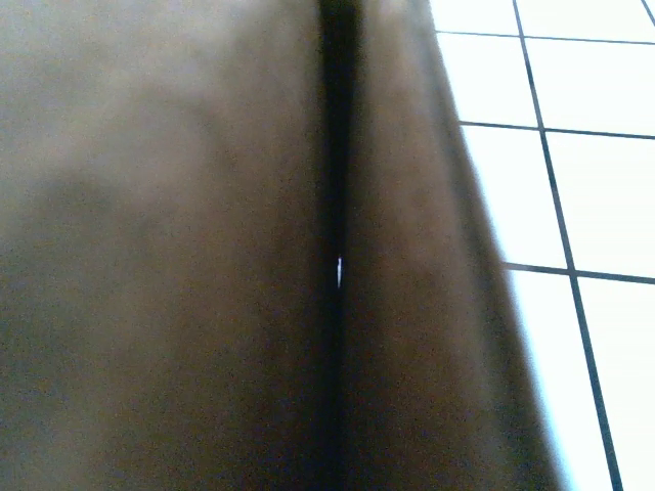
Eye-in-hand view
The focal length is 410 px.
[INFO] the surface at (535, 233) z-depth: 20.3 cm
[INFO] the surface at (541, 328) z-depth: 17.7 cm
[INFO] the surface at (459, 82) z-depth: 26.9 cm
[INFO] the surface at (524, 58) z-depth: 28.2 cm
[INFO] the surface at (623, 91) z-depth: 26.1 cm
